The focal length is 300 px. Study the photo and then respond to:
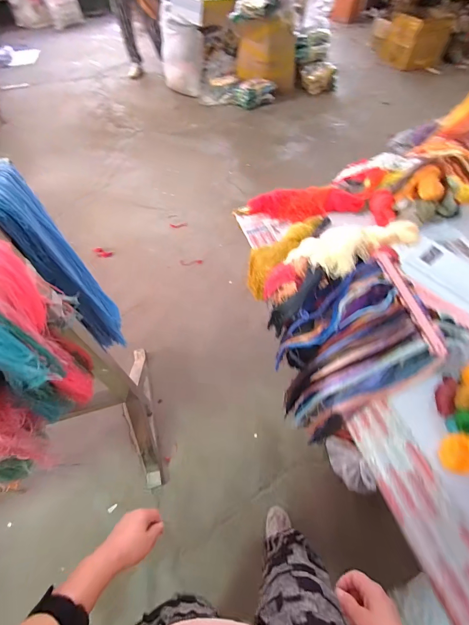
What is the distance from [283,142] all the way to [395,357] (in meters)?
2.217

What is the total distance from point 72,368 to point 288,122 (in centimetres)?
259.1

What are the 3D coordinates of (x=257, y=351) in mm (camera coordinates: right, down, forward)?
(103, 171, 1361)

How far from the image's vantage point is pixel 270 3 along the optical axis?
1966mm

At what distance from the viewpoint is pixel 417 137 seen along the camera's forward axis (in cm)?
143.5

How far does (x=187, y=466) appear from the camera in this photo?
3.878 feet

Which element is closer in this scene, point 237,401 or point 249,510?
point 249,510

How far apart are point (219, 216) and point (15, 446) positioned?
5.454 feet

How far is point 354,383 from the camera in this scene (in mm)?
738

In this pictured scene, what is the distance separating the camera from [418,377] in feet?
2.375

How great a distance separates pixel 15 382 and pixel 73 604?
0.282m

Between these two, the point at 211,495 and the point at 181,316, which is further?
the point at 181,316

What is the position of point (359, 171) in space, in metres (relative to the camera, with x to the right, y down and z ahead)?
(0.462, -0.527, 1.088)

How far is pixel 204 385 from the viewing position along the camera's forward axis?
1310 millimetres

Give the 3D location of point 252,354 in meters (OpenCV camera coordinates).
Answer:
(0.076, 0.185, 1.353)

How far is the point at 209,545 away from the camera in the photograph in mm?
1071

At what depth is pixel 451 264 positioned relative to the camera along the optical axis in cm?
87.0

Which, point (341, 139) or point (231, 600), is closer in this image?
point (231, 600)

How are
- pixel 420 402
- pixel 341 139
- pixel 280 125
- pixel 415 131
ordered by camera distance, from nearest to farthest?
pixel 420 402
pixel 415 131
pixel 341 139
pixel 280 125

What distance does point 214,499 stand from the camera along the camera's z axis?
113.8 centimetres

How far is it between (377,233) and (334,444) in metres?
0.763

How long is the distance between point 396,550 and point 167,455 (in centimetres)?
82.5

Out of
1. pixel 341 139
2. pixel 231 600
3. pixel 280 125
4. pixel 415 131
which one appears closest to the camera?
pixel 231 600
